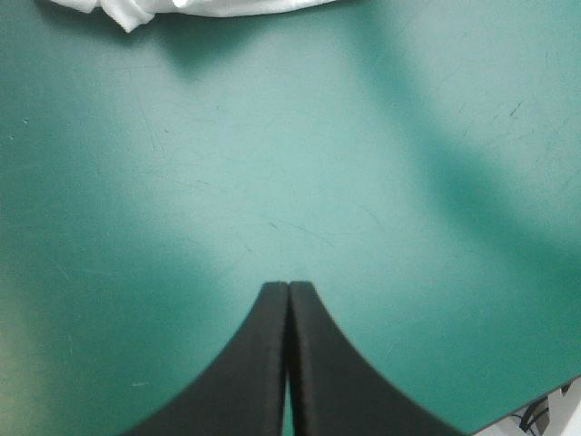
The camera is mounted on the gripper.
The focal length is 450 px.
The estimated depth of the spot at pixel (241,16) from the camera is 34.5 cm.
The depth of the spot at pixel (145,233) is 30.2 cm.
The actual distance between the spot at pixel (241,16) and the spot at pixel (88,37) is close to 11.0 cm.
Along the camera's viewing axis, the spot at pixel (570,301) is 37.2 cm out.
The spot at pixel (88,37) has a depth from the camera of 31.4 cm.
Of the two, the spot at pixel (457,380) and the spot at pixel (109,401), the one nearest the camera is the spot at pixel (109,401).
